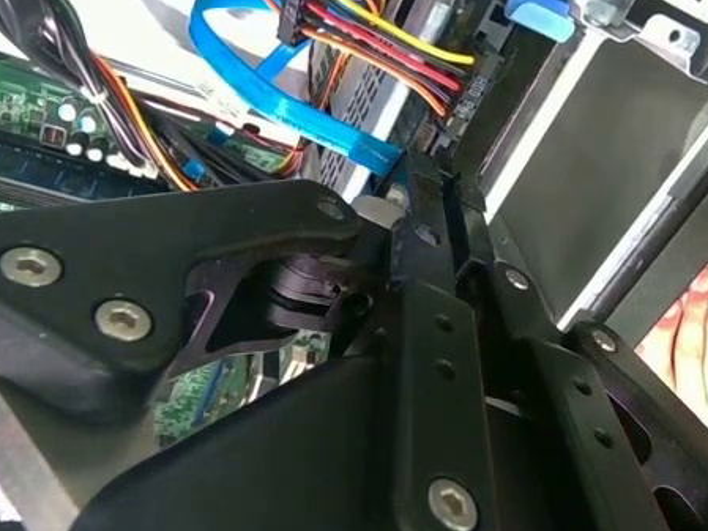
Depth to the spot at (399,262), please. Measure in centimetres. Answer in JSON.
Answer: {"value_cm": 11.0}
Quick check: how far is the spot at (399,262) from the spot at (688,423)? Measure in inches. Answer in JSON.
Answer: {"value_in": 2.2}
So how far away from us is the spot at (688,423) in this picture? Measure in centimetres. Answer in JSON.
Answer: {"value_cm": 10.5}
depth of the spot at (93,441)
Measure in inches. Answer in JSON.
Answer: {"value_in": 2.8}
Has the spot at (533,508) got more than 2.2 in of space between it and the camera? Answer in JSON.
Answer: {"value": true}
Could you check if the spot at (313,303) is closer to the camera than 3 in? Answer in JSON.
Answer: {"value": false}
